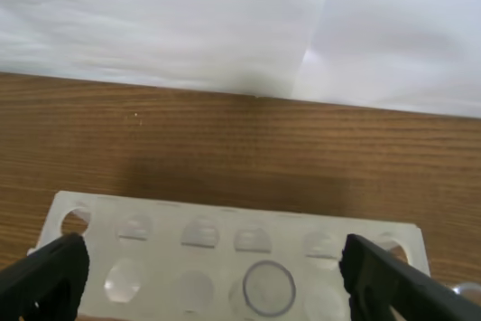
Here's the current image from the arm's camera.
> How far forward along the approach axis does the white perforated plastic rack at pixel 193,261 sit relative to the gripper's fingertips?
approx. 2.6 cm
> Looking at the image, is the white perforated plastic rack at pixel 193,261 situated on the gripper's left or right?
left
